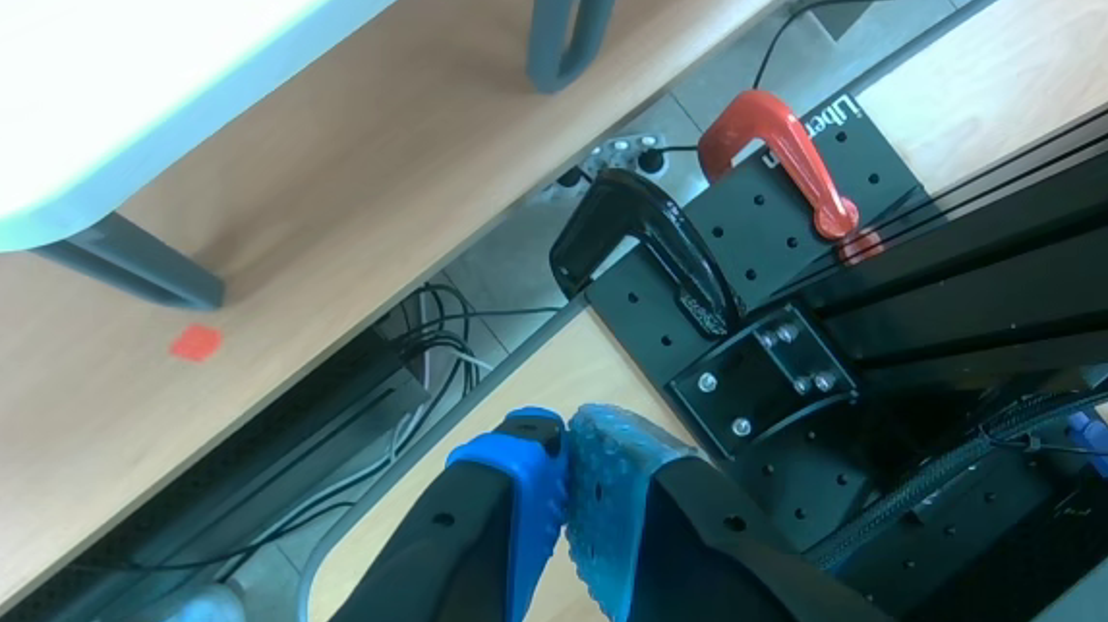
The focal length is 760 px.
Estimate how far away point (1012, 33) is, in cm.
42.9
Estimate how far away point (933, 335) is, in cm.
28.9
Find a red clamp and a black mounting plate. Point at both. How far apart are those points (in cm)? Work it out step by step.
Red clamp: at (780, 147), depth ≈ 41.1 cm
Black mounting plate: at (753, 350), depth ≈ 39.9 cm
Difference in the image plane ≈ 11.3 cm
Depth difference = 41.1 - 39.9 = 1.2 cm
Straight-line distance = √(difference in the image plane² + depth difference²) = √(11.3² + 1.2²) = 11.4 cm
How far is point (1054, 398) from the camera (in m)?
0.304
